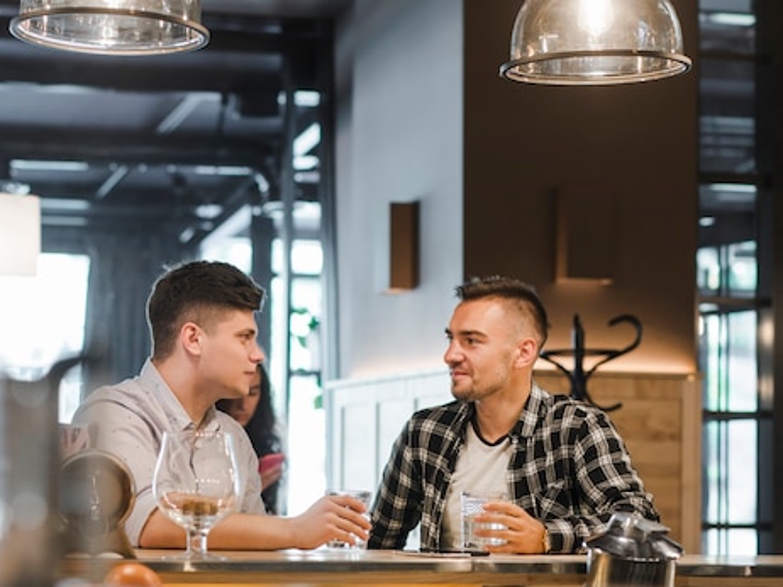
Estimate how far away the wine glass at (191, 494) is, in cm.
291.0
